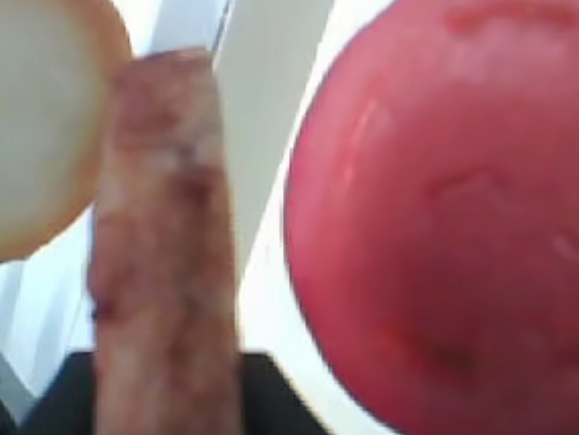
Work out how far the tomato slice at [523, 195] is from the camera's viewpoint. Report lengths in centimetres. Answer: 16.2 centimetres
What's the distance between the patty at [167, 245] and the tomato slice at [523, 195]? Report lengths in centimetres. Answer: 8.5 centimetres
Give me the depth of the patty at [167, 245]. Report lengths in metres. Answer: 0.091 metres
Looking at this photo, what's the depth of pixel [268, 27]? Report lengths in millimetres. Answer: 238 millimetres
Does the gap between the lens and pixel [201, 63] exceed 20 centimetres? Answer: no
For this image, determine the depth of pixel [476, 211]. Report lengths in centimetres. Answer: 16.7 centimetres
